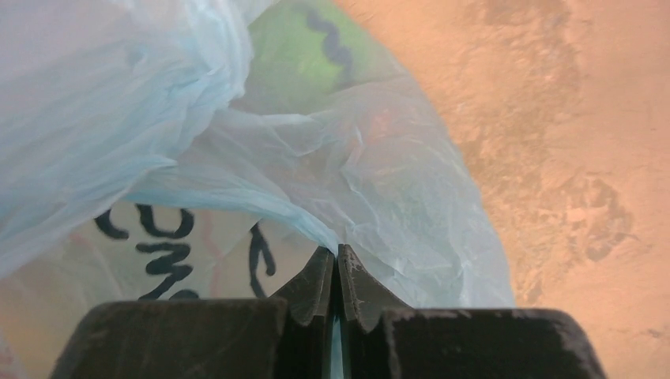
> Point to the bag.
(261,209)
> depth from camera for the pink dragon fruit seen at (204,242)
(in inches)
no pink dragon fruit in view
